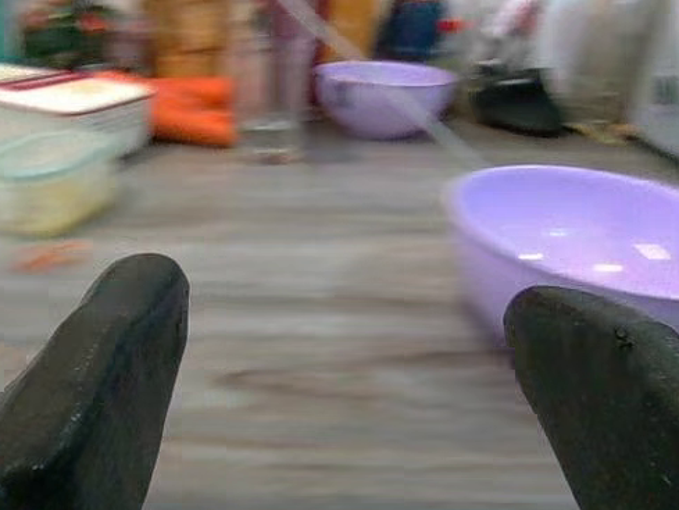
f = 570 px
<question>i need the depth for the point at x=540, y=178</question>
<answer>about 313 mm</answer>
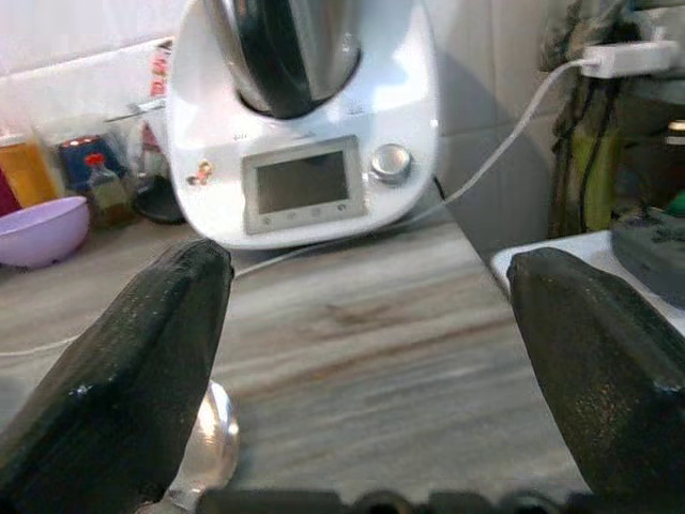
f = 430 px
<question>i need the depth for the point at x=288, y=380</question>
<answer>about 270 mm</answer>
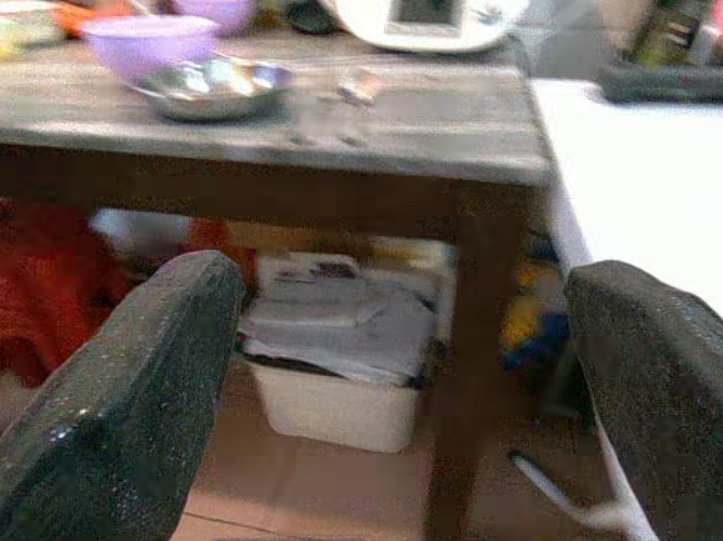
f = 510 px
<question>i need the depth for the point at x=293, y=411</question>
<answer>about 1021 mm</answer>
